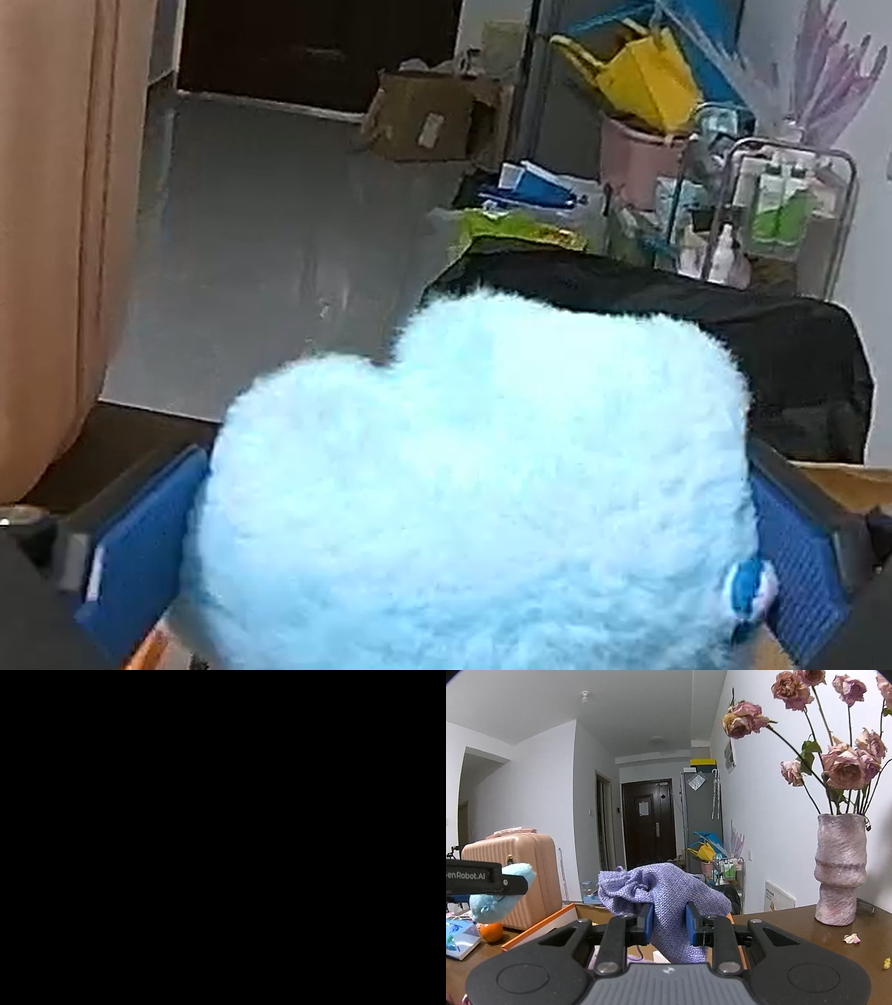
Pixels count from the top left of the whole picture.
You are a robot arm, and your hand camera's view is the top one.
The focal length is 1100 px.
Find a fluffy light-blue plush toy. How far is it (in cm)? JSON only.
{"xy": [472, 530], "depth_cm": 11.8}
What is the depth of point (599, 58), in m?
2.734
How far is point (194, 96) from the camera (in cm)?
467.9
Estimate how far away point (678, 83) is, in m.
2.517
